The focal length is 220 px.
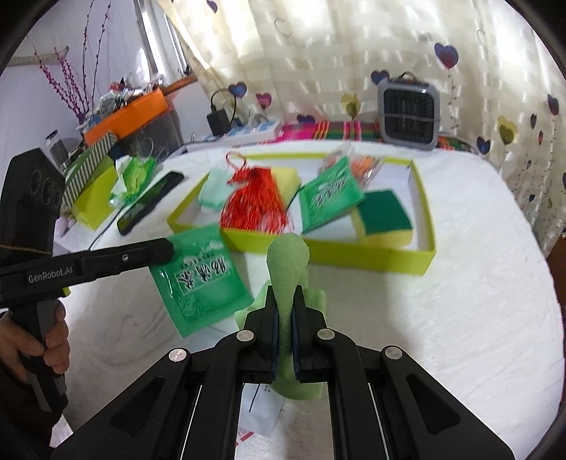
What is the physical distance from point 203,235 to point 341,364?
0.146 m

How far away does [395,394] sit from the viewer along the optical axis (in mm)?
45

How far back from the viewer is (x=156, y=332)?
0.176m

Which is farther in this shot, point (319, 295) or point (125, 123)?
point (125, 123)

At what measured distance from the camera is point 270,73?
419 millimetres

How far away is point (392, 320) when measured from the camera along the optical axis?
145 mm

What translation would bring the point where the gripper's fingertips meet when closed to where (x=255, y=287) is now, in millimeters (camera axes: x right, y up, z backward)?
(-25, -9, -65)

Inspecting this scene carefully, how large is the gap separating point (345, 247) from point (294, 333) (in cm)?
10.1

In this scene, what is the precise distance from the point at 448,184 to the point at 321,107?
1.182 ft

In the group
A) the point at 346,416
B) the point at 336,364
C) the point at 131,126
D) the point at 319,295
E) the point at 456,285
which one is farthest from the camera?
the point at 131,126

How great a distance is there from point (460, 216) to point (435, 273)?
10.0 cm

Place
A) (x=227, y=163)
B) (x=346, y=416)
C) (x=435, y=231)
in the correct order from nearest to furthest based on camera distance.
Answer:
(x=346, y=416) → (x=435, y=231) → (x=227, y=163)

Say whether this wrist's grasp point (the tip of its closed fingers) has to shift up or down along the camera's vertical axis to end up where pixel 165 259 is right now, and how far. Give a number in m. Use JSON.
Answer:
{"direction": "up", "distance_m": 0.020}

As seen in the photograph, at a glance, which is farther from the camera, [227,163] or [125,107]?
[125,107]

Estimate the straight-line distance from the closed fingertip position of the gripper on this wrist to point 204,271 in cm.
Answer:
7.5

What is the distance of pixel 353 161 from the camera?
23.4 centimetres

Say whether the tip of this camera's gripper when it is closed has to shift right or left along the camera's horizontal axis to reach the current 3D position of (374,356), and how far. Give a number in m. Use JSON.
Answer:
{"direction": "right", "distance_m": 0.033}

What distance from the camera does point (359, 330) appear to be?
147mm

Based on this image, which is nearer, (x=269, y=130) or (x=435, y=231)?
(x=435, y=231)

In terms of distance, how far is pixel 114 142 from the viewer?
39.3 cm

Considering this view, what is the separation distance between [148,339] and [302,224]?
0.202 m

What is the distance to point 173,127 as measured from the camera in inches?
23.18

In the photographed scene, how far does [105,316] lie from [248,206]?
9.30 inches

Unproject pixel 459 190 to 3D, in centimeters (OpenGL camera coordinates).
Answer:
(24.6, 6.5, -22.0)

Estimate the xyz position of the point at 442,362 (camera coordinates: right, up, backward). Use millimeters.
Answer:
(120, -93, -108)

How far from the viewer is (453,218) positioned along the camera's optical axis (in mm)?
195

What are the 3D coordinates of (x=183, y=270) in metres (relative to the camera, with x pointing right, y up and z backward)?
(-0.079, -0.026, -0.161)
